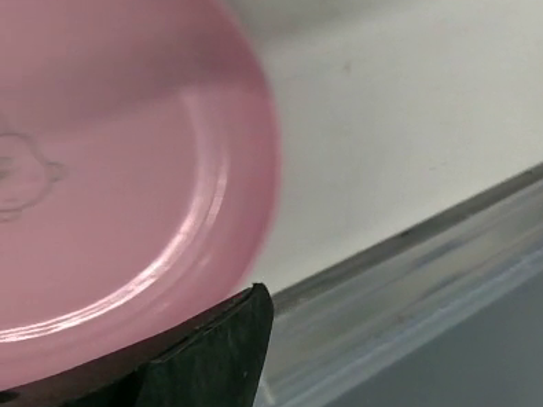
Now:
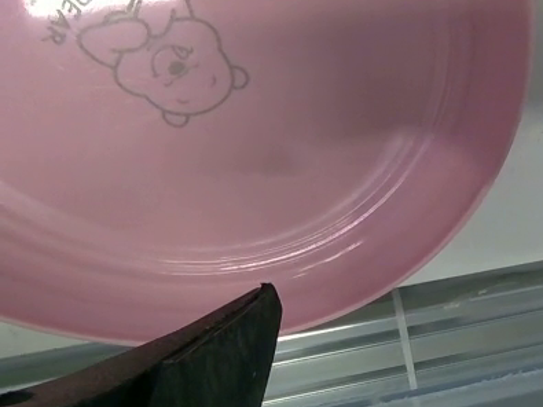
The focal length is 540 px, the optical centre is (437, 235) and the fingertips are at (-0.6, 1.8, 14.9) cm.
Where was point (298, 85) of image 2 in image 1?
[106, 167]
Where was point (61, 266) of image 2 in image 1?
out of view
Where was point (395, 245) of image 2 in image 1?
[219, 273]
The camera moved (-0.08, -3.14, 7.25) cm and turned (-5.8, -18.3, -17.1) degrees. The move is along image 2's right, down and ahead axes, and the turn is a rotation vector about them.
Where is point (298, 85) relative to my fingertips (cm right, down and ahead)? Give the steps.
Same point in image 1: (106, 167)
Lens distortion: too large to triangulate
Depth: about 16.6 cm
Right of the camera = (x - centre x) * depth / focal length = (298 - 437) * 16.6 / 540 = -4.3 cm
Down from the camera = (y - centre y) * depth / focal length = (85 - 235) * 16.6 / 540 = -4.6 cm
From the fingertips = (right, down, depth) - fingertips = (-4.3, -4.6, 16.6) - (-0.6, 1.8, 14.9) = (-3.7, -6.4, 1.7) cm
Is that point where the fingertips would close? no
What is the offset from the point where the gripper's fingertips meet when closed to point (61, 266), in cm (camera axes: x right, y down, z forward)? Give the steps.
Same point in image 1: out of view, so can't triangulate
Depth: about 18.2 cm
Right of the camera: about -12.9 cm
Down from the camera: about 1.0 cm
From the fingertips = (right, down, depth) - fingertips = (-12.9, 1.0, 18.2) - (-0.6, 1.8, 14.9) = (-12.3, -0.8, 3.3) cm
Is that point where the fingertips would close? no
